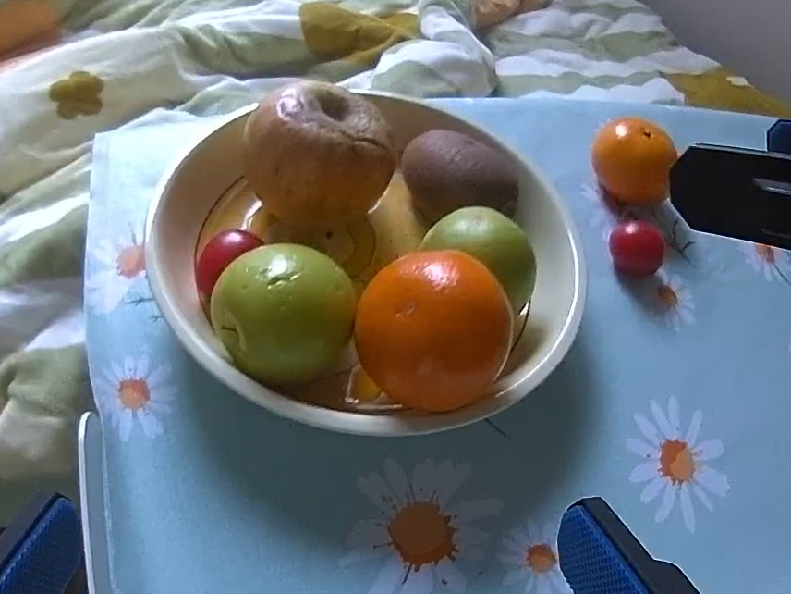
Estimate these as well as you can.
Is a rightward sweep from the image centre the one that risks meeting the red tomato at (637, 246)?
Yes
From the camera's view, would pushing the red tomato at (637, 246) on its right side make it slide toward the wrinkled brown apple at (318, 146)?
Yes
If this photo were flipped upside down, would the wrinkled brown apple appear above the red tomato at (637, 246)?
No
